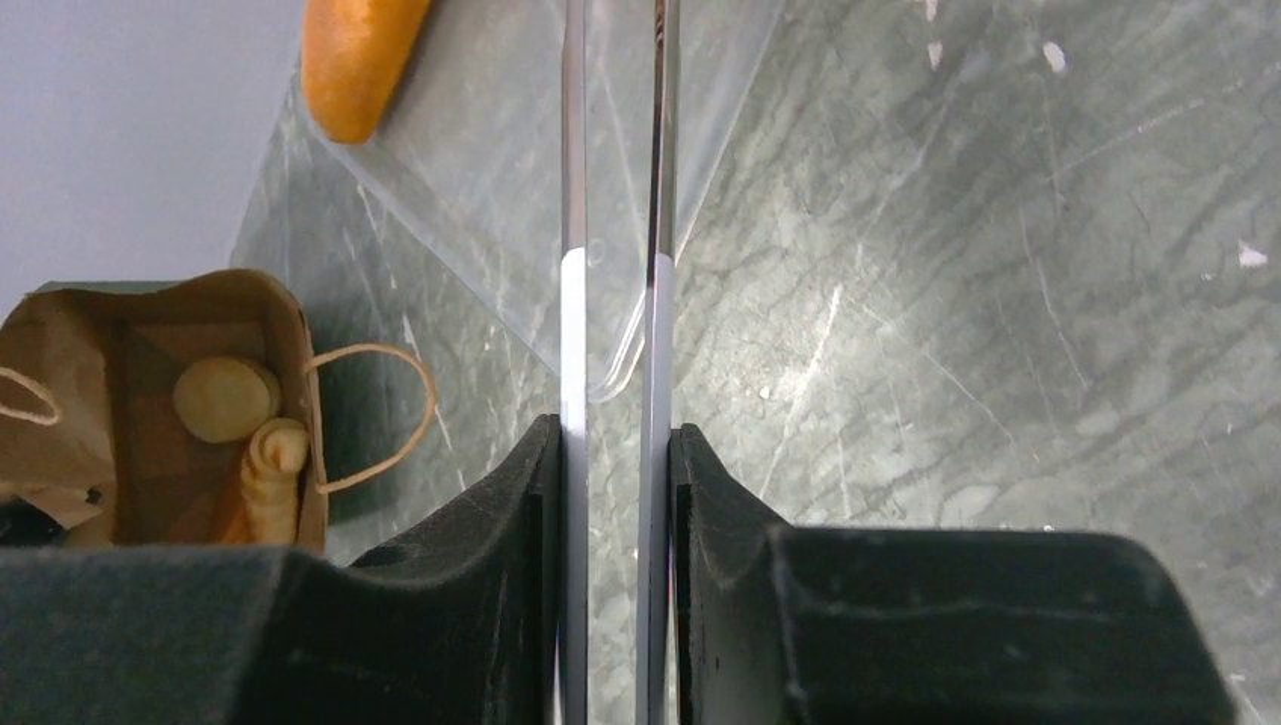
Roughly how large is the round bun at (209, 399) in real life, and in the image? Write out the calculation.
Actual size ≈ 7.9 cm
Edge pixels: (172, 399), (278, 399)
Apparent size = 278 - 172 = 106 px
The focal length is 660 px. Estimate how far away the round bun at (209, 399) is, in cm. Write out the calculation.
Distance from the camera = focal length × actual size / apparent size = 660 × 7.9 / 106 = 49.2 cm
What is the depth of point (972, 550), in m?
0.034
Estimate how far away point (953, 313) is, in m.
0.189
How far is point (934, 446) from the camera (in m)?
0.194
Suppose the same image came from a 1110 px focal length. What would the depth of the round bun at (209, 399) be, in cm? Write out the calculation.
Distance from the camera = focal length × actual size / apparent size = 1110 × 7.9 / 106 = 82.7 cm
